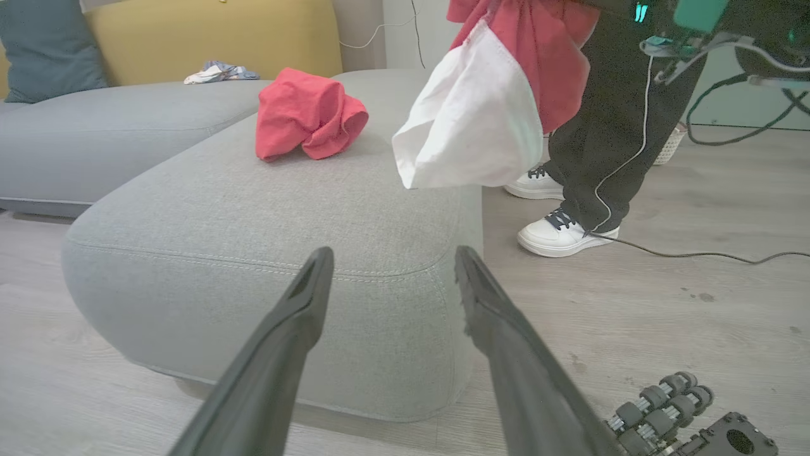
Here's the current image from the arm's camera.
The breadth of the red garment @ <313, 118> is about 13.8 centimeters.
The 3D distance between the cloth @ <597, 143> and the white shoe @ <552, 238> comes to 24.4 centimeters.
